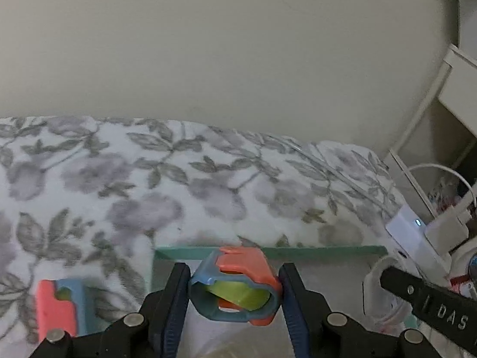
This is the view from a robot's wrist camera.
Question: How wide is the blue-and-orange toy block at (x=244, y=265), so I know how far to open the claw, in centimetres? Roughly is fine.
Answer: Around 4 centimetres, I'd say.

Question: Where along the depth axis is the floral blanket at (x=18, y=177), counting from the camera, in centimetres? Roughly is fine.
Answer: Maybe 22 centimetres.

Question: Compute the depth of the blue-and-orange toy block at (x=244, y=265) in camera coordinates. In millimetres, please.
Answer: The camera is 114 millimetres from the blue-and-orange toy block at (x=244, y=265).

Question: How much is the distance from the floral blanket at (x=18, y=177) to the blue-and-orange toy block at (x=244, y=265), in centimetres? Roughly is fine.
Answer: It comes to 26 centimetres.

